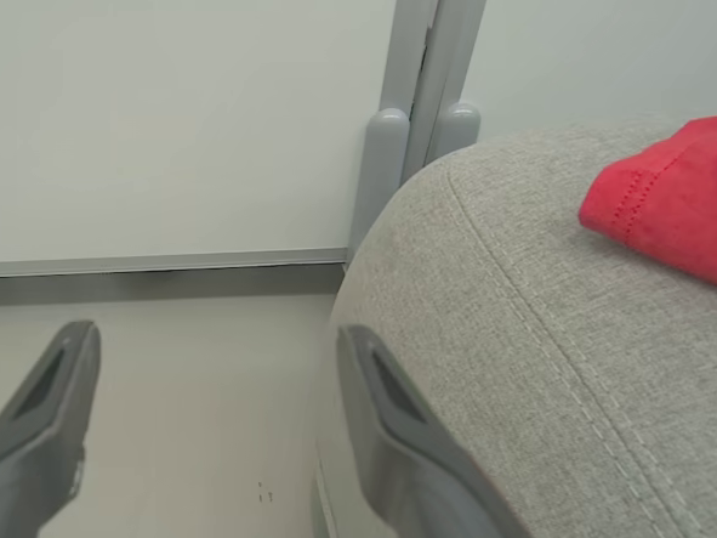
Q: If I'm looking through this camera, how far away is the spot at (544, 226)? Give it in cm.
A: 26.8 cm
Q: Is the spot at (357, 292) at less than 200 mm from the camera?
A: nope
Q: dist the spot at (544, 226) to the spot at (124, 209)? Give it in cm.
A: 43.9 cm
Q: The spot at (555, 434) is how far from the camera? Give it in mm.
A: 210 mm
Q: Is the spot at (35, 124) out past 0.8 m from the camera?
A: nope
